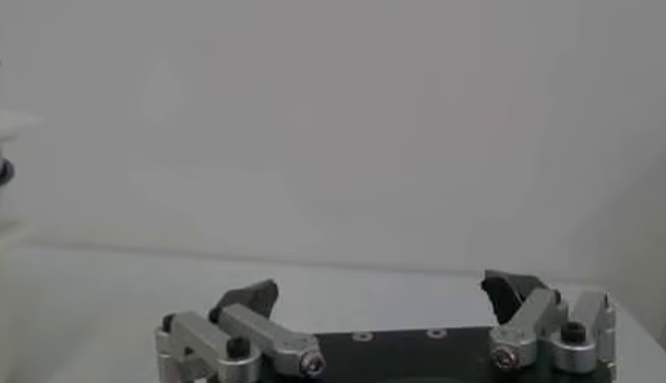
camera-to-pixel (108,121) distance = 22.3 inches
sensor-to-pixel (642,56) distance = 19.5 inches
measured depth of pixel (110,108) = 22.1 inches
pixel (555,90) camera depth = 20.2 inches
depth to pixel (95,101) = 22.1 inches
